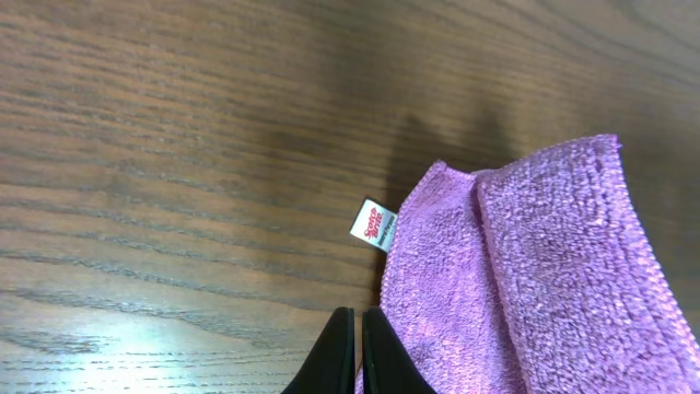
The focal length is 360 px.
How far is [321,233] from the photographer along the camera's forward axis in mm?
184

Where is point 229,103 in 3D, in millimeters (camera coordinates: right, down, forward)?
(-60, -46, 173)

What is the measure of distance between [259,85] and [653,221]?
0.945ft

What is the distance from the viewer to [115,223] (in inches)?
6.16

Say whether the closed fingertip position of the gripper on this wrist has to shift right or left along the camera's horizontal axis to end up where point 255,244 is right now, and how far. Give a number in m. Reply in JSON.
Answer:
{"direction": "left", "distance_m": 0.047}

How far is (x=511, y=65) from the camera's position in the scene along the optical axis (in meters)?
0.224

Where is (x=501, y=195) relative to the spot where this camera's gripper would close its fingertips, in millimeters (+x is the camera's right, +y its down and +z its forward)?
(65, -35, 57)

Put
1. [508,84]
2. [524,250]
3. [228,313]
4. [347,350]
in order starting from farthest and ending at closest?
[508,84] → [228,313] → [524,250] → [347,350]

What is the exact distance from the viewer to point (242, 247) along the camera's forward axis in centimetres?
17.2

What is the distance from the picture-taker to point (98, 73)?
157mm

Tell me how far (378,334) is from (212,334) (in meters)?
0.122

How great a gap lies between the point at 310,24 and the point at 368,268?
0.436 ft

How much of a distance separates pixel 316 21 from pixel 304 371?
176mm

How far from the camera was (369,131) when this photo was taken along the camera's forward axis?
0.194m

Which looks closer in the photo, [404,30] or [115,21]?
[115,21]

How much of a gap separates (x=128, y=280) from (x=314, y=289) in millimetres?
85

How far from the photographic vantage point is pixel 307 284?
0.181 metres

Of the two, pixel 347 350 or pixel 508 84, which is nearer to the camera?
pixel 347 350

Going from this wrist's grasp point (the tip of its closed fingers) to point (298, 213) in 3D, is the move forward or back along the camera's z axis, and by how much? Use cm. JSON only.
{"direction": "forward", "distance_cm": 8.5}

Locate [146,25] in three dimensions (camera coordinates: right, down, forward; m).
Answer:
(-0.096, -0.080, 0.163)

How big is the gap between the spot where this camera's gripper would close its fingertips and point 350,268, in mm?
92

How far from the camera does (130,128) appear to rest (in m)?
0.160

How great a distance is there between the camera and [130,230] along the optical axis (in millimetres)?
158

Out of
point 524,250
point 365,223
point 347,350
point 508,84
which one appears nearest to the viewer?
point 347,350

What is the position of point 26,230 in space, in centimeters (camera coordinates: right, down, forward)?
(-13.6, 1.4, 14.7)

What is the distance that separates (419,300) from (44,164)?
0.181 metres

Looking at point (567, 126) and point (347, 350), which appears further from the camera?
point (567, 126)
